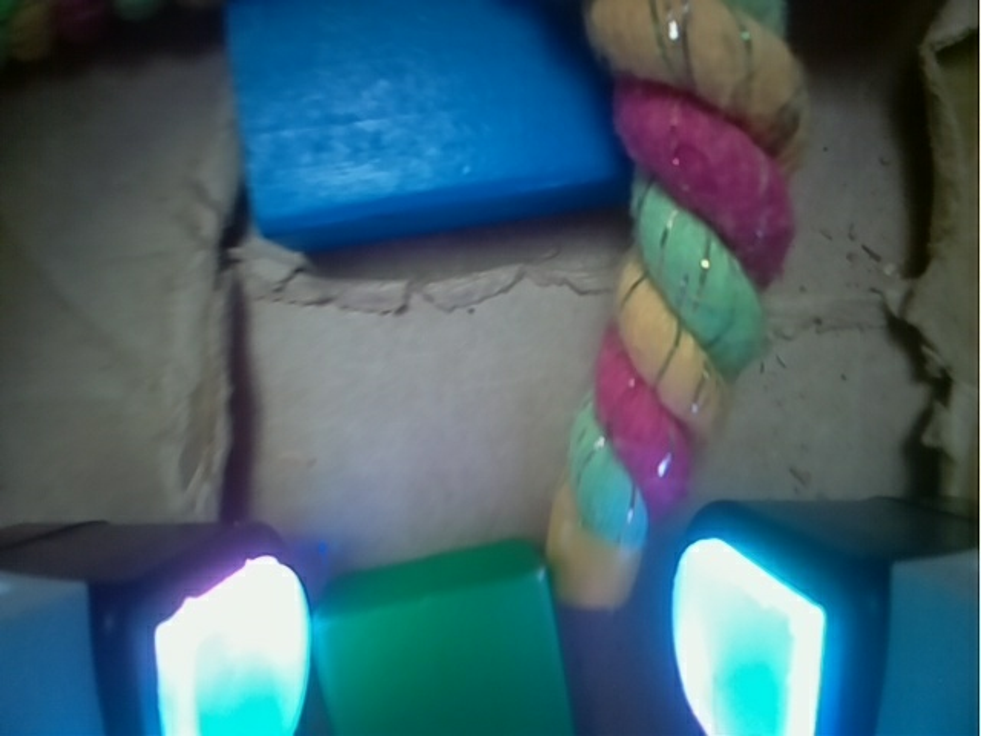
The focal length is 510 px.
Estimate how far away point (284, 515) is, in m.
0.062
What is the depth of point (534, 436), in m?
0.062
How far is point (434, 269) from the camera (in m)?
0.064
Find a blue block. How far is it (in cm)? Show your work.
Position in the image: (414, 124)
Edge pixels: (239, 130), (605, 82)
Apparent span = √((605 - 239)² + (130 - 82)²) = 369 px
Physical span ≈ 4.1 cm
Depth = focal length · physical span / apparent span = 510 · 4.1 / 369 = 5.7 cm
